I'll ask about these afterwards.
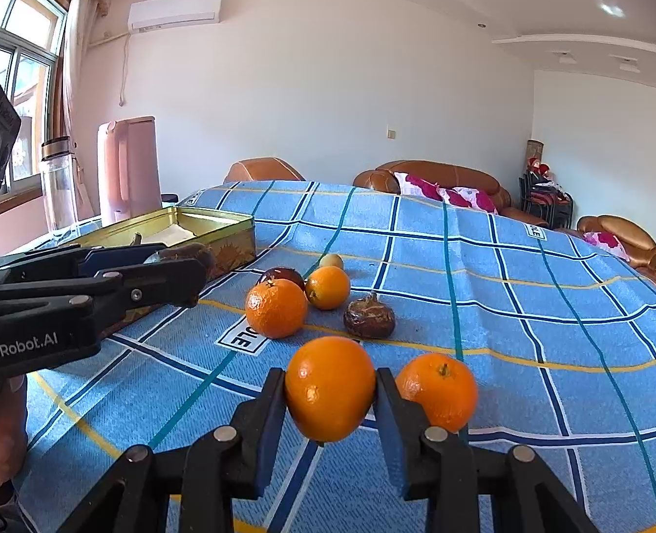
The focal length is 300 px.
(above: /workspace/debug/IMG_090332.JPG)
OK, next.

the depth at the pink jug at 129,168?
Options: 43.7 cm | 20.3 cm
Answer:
43.7 cm
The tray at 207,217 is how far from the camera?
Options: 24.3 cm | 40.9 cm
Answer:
40.9 cm
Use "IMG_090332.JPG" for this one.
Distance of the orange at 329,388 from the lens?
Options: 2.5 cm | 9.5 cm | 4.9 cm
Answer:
9.5 cm
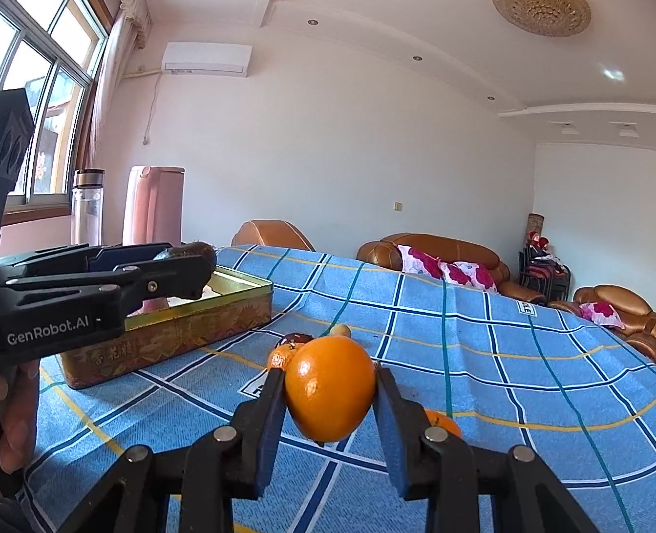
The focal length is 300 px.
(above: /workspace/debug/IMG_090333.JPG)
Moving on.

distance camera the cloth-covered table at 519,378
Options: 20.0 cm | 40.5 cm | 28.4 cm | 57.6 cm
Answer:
28.4 cm
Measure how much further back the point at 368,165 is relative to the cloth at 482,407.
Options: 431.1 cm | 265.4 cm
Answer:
265.4 cm
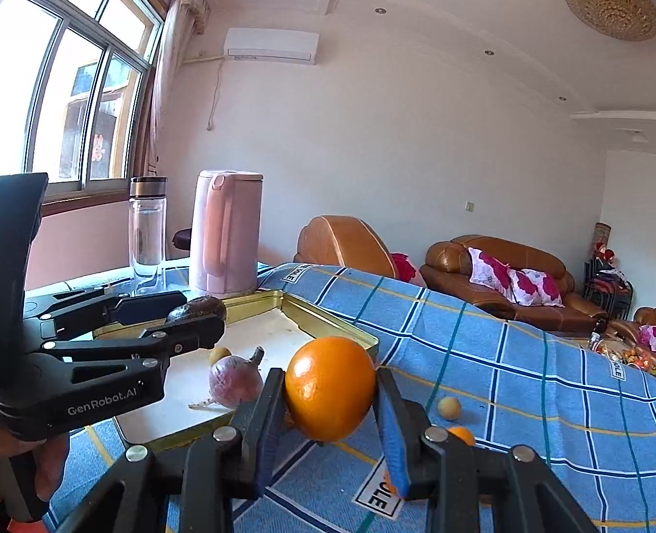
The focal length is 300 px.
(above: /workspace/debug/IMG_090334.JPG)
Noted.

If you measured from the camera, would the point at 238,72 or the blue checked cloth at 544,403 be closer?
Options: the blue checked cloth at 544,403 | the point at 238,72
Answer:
the blue checked cloth at 544,403
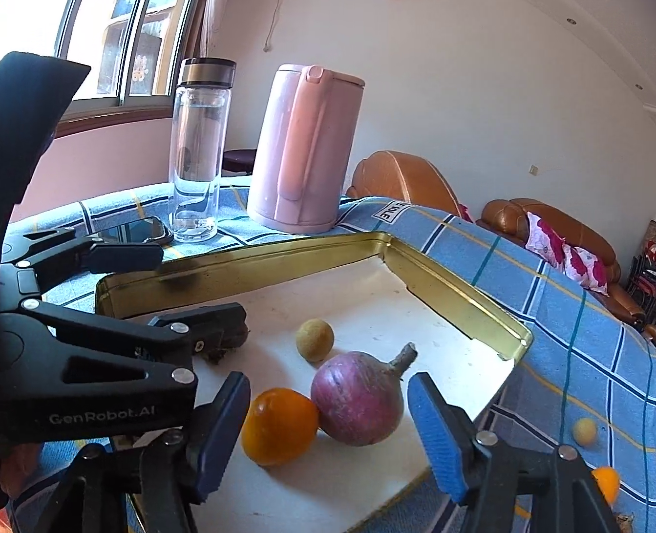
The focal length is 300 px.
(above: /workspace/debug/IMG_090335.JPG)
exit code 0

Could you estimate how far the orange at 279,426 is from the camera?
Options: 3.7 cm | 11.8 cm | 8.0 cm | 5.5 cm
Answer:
11.8 cm
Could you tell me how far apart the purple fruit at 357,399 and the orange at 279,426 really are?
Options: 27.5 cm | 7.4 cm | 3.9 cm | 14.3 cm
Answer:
3.9 cm
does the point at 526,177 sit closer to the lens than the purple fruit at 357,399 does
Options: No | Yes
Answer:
No
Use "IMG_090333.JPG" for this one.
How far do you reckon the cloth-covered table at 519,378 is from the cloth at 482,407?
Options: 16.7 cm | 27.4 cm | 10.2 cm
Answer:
10.2 cm
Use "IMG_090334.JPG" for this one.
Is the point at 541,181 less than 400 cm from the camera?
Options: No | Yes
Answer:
Yes
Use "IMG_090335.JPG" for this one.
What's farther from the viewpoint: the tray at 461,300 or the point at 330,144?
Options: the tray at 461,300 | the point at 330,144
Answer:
the point at 330,144
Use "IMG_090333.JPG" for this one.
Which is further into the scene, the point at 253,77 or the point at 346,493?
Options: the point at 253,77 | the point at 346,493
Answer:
the point at 253,77
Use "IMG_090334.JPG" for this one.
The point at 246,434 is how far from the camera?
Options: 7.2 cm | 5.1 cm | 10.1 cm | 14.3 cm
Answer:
7.2 cm
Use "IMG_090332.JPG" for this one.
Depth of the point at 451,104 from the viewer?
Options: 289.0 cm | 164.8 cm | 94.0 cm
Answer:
289.0 cm
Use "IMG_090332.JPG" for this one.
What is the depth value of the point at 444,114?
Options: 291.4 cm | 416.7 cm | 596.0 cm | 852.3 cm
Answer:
291.4 cm
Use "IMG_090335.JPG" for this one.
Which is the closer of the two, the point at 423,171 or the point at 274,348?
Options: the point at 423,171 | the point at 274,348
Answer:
the point at 274,348
